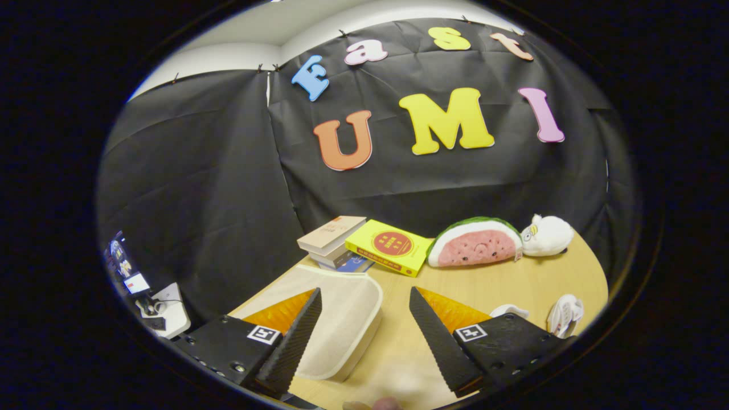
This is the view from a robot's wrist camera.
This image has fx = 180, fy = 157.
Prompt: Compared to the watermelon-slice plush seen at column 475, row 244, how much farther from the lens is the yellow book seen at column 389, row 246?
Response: about 0.130 metres

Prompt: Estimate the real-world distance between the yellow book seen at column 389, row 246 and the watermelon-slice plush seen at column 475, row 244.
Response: about 0.268 metres

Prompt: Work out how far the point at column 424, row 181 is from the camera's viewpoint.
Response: about 0.759 metres

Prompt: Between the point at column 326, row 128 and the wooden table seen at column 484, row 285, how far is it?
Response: about 1.017 metres

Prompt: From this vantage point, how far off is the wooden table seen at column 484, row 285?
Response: about 0.372 metres

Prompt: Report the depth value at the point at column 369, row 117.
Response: about 0.762 metres

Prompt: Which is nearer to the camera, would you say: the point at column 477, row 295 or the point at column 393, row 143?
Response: the point at column 477, row 295

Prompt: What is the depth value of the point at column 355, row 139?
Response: about 0.830 metres

